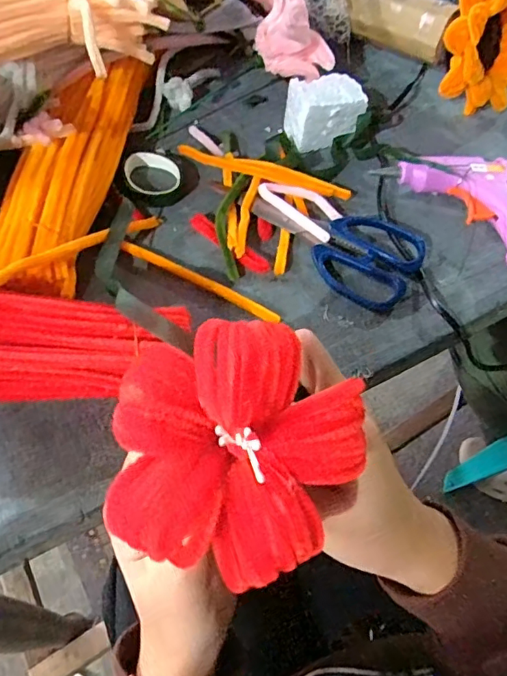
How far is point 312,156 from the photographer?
0.448 meters

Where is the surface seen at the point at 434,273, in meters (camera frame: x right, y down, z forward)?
(0.137, -0.049, 0.375)

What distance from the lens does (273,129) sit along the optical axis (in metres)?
0.456

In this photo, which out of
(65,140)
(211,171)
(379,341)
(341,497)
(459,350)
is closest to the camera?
(341,497)

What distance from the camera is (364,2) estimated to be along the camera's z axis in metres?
0.481

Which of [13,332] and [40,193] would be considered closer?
[13,332]

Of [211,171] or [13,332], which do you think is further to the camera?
[211,171]

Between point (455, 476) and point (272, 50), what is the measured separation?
2.844ft

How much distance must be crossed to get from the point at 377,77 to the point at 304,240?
241mm

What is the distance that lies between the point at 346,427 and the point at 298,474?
2.5 centimetres

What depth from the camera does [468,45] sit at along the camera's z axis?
1.357 ft

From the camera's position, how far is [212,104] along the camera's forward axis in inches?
18.75

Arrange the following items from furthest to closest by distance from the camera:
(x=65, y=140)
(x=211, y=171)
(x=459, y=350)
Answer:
1. (x=459, y=350)
2. (x=211, y=171)
3. (x=65, y=140)

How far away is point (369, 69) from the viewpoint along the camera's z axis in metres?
0.515

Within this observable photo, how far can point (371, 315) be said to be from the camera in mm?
356

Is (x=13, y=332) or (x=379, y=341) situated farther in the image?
(x=379, y=341)

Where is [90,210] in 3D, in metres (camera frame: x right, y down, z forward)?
(-0.120, -0.095, 0.382)

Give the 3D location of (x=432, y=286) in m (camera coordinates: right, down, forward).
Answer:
(0.134, -0.039, 0.371)

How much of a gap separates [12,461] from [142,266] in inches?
6.18

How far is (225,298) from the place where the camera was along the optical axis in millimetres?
360

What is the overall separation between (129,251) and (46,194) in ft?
0.217

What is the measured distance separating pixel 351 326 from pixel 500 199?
163 mm

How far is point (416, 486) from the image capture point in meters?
1.038
